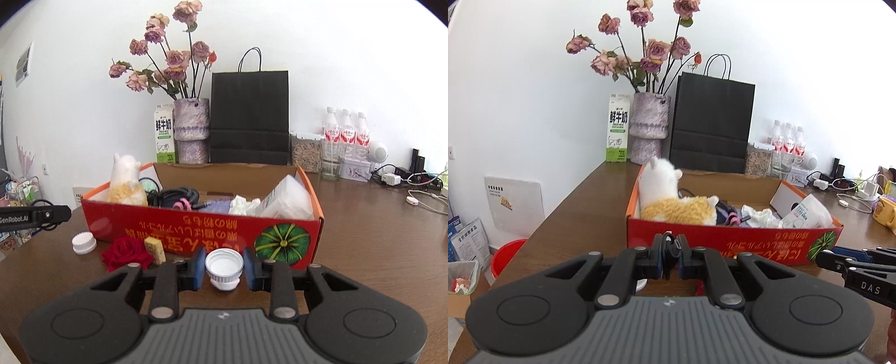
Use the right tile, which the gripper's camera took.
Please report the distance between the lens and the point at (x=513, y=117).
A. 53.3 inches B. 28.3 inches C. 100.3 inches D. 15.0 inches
B.

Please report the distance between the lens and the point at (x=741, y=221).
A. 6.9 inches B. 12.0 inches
B.

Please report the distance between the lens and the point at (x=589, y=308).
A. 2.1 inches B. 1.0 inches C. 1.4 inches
A.

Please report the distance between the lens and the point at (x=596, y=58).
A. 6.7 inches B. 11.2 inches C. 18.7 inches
C.

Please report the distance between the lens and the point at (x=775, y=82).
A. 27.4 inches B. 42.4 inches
A.

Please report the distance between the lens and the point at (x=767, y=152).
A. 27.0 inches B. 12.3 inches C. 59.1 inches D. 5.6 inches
A.

